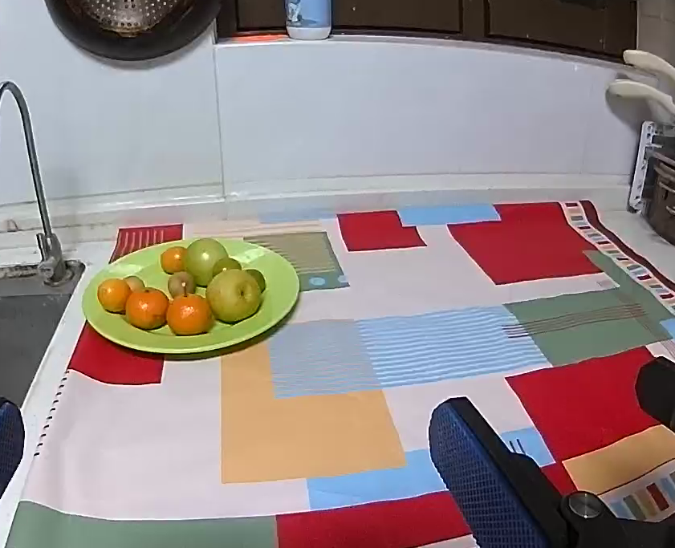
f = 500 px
Question: Compare point 45,440 with point 140,539: which one is closer to the camera?
Answer: Point 140,539

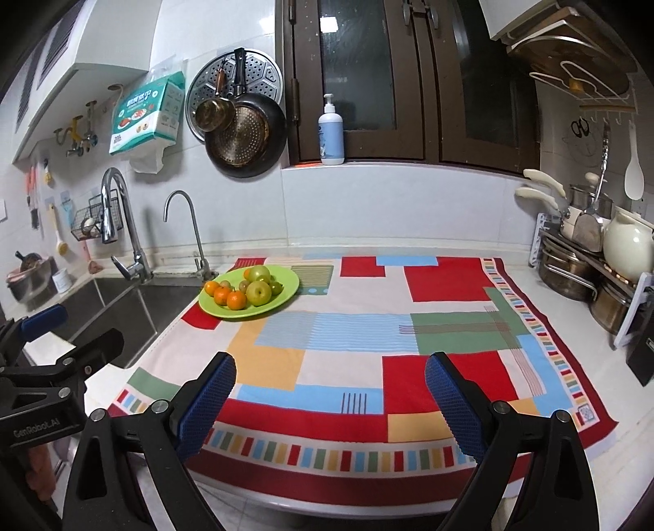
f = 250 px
Question: Compare point 442,467 with point 208,409: which one is closer to the camera?
Answer: Point 208,409

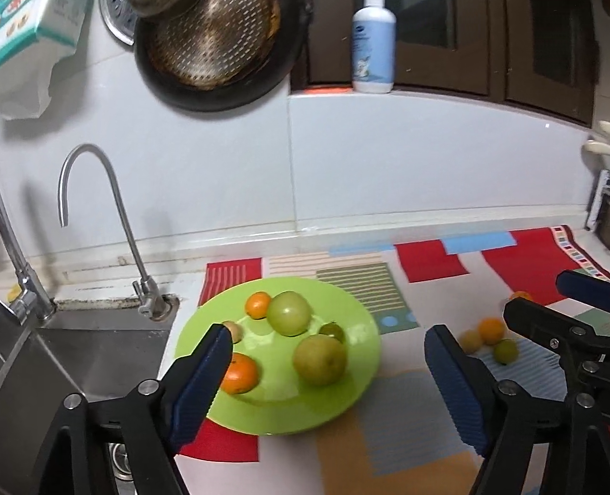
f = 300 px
Question: Compare the small green fruit at pixel 506,351 with the lotion bottle at pixel 374,39: which one is closer to the camera?
Answer: The small green fruit

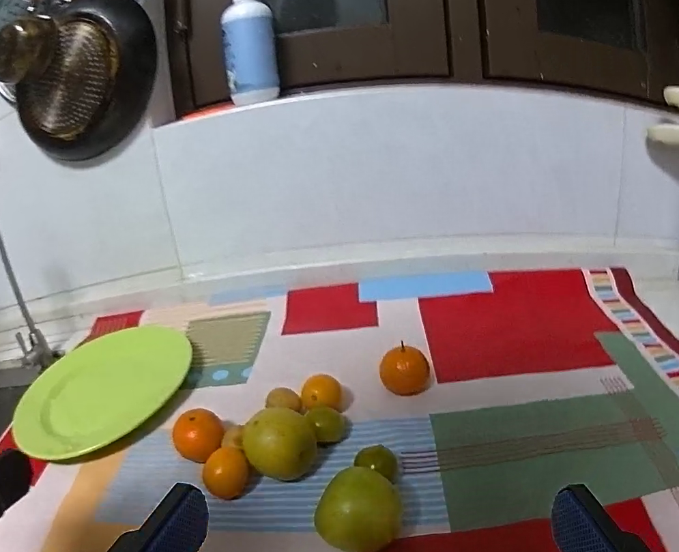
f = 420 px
Question: Compare the green plate at pixel 104,391 with the big yellow-green fruit at pixel 280,443: which one is closer to the camera?
Answer: The big yellow-green fruit

